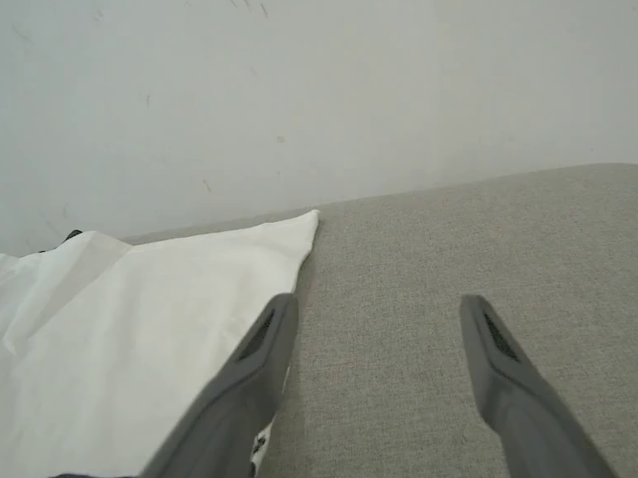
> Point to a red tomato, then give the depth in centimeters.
I can't answer that: there isn't a red tomato in the photo.
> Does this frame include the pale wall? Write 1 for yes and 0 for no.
1
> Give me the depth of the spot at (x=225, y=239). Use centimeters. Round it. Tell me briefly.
Depth: 42 centimetres.
